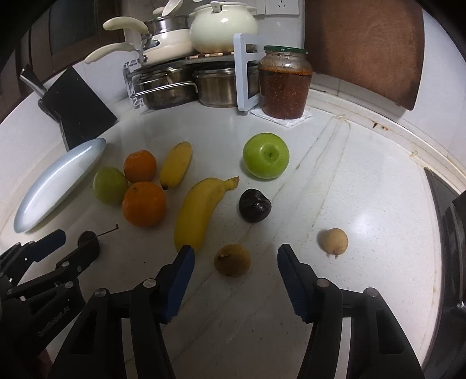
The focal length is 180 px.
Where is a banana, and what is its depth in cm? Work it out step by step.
Pixel: (203, 198)
Edge pixels: (184, 199), (210, 215)
Size in the image = sqrt((210 - 184)^2 + (215 - 199)^2) = 31 px
Real size ≈ 2.8 cm
Distance = focal length * real size / size in the image = 180 * 2.8 / 31 = 16.3 cm
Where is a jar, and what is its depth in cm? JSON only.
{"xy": [285, 73], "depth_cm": 23.7}
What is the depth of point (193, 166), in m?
0.23
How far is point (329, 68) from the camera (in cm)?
26.6
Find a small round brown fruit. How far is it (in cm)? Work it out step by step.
Pixel: (232, 261)
Edge pixels: (213, 260), (250, 260)
Size in the image = 250 - 213 = 37 px
Real size ≈ 2.7 cm
Distance = focal length * real size / size in the image = 180 * 2.7 / 37 = 13.1 cm
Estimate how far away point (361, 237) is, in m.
0.14
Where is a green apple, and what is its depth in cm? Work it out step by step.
Pixel: (266, 154)
Edge pixels: (249, 139), (282, 172)
Size in the image = sqrt((282 - 249)^2 + (172 - 139)^2) = 47 px
Real size ≈ 4.9 cm
Distance = focal length * real size / size in the image = 180 * 4.9 / 47 = 18.8 cm
